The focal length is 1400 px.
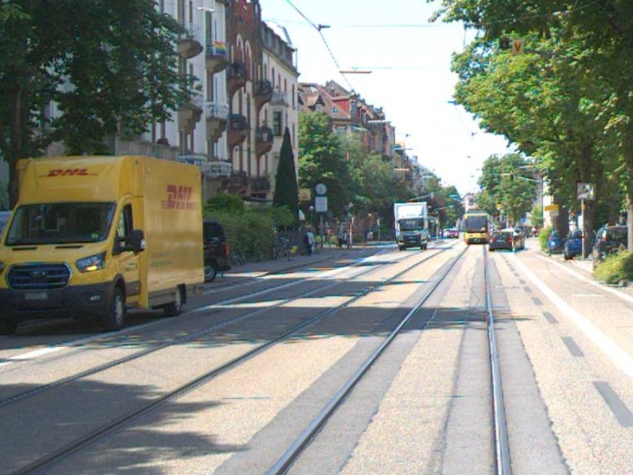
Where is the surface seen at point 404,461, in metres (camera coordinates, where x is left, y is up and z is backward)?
(-0.58, -1.41, -9.30)

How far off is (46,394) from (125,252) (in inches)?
396

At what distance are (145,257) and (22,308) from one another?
2.74 meters

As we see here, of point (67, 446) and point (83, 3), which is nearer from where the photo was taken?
point (67, 446)

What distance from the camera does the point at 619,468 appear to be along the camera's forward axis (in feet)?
28.4

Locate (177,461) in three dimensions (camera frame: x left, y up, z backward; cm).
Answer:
(90, -141, -948)

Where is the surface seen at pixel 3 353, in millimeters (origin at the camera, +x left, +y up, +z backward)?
(4049, -1445, -19068)

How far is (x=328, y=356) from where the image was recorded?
16.9 m

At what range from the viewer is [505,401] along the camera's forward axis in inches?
483

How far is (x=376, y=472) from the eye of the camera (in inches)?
349

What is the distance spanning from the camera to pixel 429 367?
15346mm

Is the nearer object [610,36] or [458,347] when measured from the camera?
[458,347]

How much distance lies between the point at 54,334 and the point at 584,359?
33.3ft

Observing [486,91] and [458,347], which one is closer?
[458,347]

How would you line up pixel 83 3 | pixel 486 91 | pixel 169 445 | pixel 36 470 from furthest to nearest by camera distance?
1. pixel 486 91
2. pixel 83 3
3. pixel 169 445
4. pixel 36 470

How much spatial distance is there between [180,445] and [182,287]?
17495 millimetres

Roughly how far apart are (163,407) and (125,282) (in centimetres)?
1127

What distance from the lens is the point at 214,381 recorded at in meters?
14.4

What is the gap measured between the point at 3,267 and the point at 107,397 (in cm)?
1014

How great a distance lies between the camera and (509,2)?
38.0 meters

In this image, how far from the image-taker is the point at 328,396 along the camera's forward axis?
1293cm

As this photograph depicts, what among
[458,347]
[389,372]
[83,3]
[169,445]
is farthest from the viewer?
[83,3]

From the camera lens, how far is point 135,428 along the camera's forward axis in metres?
11.2
